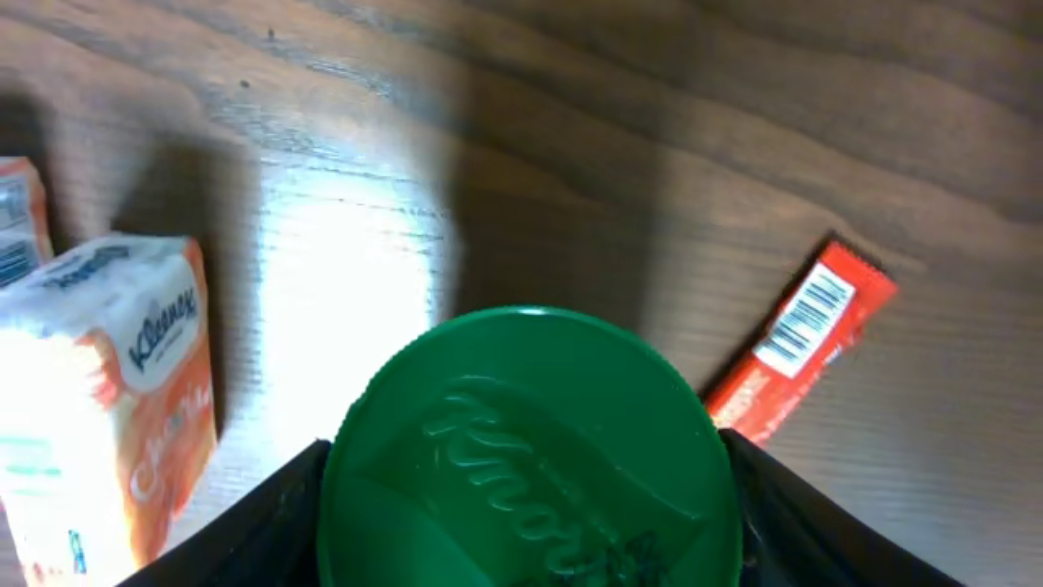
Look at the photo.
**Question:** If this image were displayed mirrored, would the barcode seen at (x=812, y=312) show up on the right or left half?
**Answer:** Left

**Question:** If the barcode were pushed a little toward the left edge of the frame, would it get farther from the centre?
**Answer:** No

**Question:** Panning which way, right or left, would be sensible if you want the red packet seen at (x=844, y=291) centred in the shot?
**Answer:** Right

